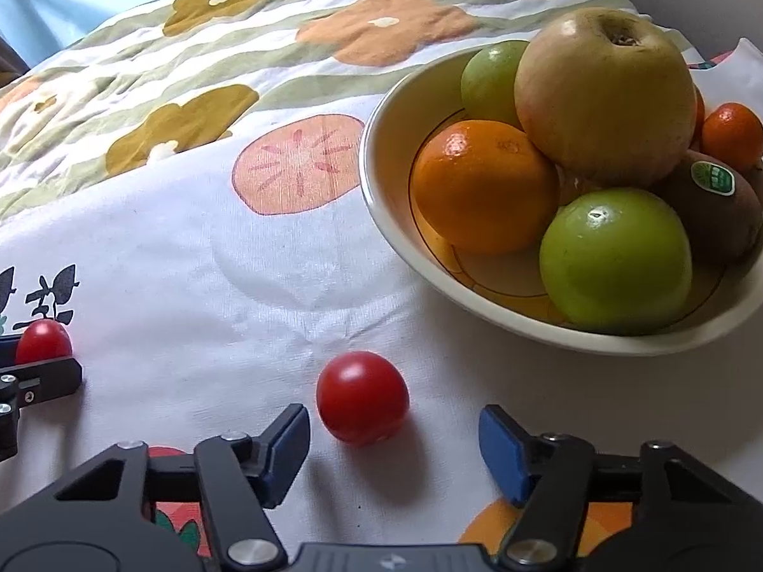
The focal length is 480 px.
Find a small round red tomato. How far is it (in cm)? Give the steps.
Location: (361, 392)
Edge pixels: (347, 353), (376, 441)
Size in the image = √((376 − 347)² + (441 − 353)²) = 93 px
True size ≈ 3.2 cm
Distance = focal length × true size / size in the image = 480 × 3.2 / 93 = 16.5 cm
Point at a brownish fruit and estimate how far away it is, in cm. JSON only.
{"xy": [714, 202], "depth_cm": 15.8}
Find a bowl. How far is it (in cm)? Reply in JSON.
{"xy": [403, 125], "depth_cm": 22.6}
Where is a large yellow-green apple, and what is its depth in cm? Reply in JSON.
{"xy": [605, 93], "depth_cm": 13.5}
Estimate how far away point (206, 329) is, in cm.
20.2
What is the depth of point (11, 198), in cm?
63.2
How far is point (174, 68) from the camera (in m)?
0.732
